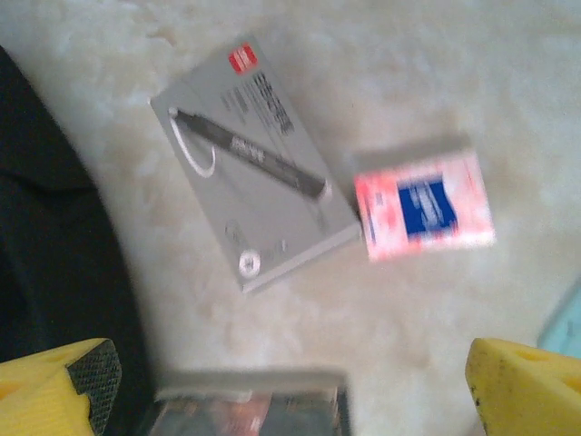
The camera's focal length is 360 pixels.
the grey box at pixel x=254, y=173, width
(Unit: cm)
8.2 centimeters.
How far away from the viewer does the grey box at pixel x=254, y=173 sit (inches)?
8.9 inches.
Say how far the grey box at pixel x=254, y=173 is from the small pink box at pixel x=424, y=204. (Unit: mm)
105 millimeters.
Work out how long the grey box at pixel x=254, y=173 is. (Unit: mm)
147 millimeters.
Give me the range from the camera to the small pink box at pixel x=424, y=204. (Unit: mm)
210 millimeters.
